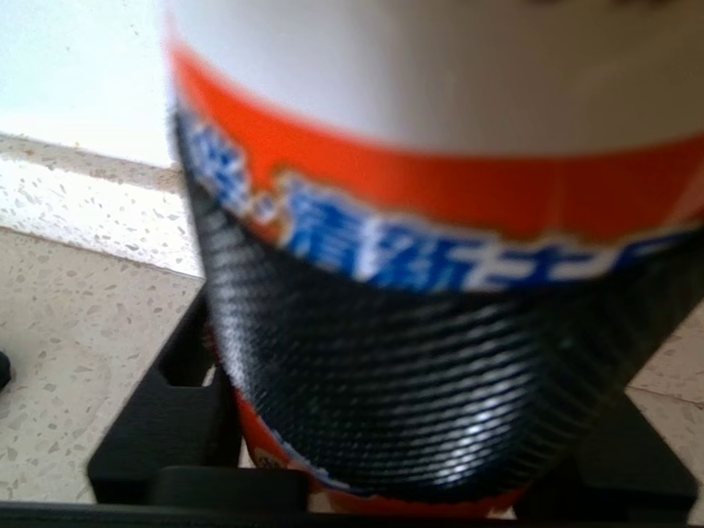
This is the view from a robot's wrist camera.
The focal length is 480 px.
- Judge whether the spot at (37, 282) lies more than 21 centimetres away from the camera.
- No.
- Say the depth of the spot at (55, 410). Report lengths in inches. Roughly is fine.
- 5 inches.
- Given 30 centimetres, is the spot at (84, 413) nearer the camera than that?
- Yes.
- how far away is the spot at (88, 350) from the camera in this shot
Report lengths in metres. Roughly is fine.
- 0.15 metres.
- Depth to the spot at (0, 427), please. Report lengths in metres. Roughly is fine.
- 0.13 metres.
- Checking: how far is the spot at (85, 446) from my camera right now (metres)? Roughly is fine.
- 0.13 metres.
